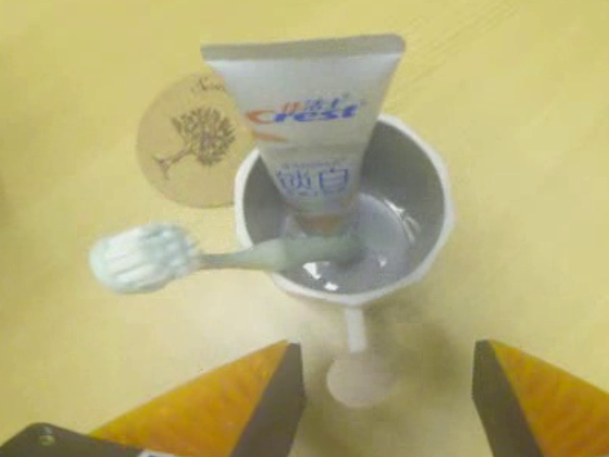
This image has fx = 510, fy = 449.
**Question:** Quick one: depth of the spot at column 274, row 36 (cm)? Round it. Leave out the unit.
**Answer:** 29

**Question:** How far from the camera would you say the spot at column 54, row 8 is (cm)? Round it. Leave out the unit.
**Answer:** 30

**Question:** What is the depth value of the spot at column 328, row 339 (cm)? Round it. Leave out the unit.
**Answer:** 24

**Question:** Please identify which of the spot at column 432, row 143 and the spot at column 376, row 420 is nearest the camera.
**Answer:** spot at column 376, row 420

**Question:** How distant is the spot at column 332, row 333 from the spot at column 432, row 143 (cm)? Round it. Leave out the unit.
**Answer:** 13

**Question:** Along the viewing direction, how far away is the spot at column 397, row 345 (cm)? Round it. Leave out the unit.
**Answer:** 23

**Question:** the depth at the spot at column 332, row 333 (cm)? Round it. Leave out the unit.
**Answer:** 24

